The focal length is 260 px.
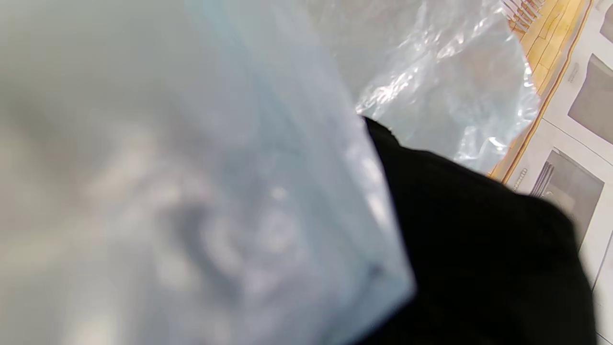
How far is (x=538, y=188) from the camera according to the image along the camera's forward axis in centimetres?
45.2

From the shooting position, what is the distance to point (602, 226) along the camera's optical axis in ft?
1.393

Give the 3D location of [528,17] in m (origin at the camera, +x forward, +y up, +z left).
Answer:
(0.600, 0.360, -0.521)

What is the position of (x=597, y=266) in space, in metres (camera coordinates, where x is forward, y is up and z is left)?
(0.405, -0.151, -0.465)

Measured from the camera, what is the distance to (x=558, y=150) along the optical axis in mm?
471

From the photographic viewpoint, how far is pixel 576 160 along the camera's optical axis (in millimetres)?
464

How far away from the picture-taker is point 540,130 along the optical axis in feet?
1.586

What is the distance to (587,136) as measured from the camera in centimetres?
47.8

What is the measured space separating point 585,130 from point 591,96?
0.087 metres

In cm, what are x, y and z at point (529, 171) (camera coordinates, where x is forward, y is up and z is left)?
(46.0, 0.0, -39.7)

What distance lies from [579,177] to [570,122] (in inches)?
4.34

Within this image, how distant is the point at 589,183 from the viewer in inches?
17.72

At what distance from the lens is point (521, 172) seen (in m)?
0.460

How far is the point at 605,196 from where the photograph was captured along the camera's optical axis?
441 mm
